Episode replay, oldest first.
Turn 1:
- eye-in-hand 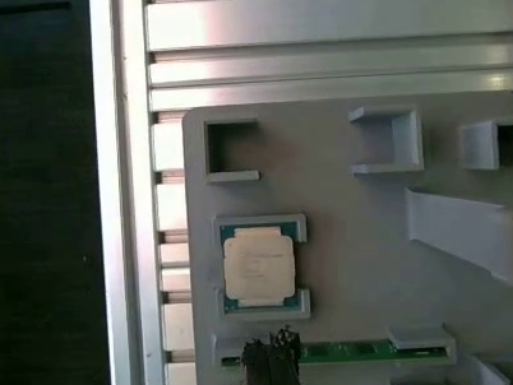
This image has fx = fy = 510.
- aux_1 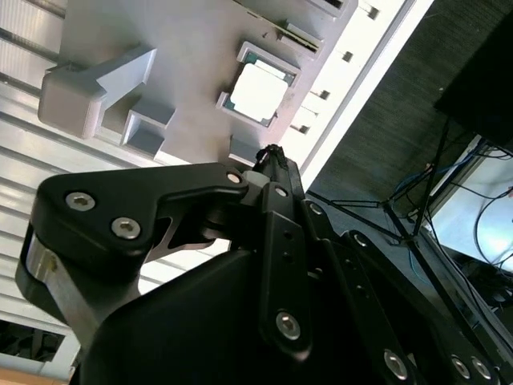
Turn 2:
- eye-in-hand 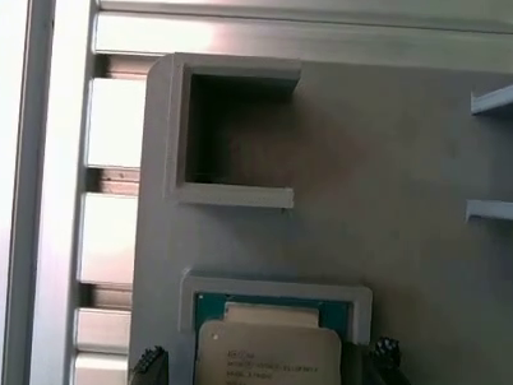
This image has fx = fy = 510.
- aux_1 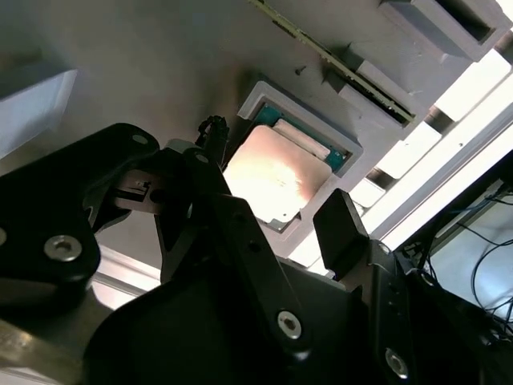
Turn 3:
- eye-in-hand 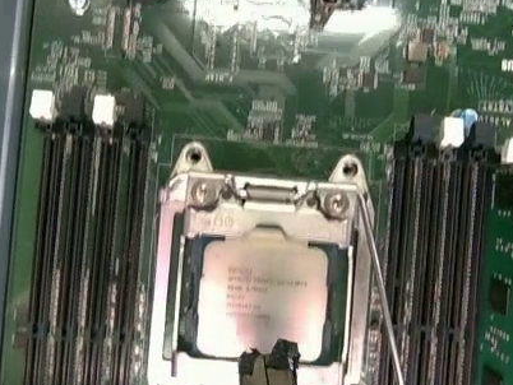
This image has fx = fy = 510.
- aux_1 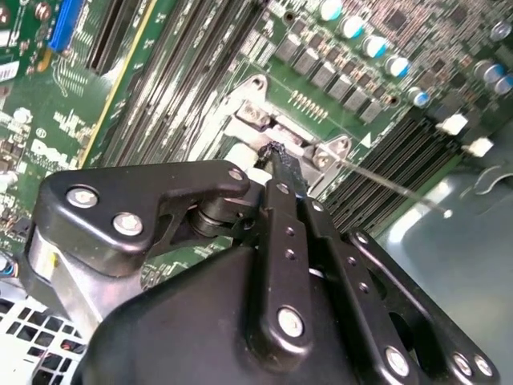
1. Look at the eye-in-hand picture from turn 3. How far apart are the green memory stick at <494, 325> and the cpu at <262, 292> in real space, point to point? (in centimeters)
7.8 cm
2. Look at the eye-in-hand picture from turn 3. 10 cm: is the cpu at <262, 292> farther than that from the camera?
yes
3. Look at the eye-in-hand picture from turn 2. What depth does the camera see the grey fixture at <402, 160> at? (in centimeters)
16.8 cm
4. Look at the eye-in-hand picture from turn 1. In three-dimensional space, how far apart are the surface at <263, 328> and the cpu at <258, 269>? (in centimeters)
4.3 cm
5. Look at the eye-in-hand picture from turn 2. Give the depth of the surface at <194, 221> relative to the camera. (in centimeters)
16.7 cm
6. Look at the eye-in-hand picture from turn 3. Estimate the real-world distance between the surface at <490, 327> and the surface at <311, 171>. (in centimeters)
8.0 cm
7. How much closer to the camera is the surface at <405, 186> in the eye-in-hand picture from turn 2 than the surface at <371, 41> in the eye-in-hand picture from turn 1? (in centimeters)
16.2 cm
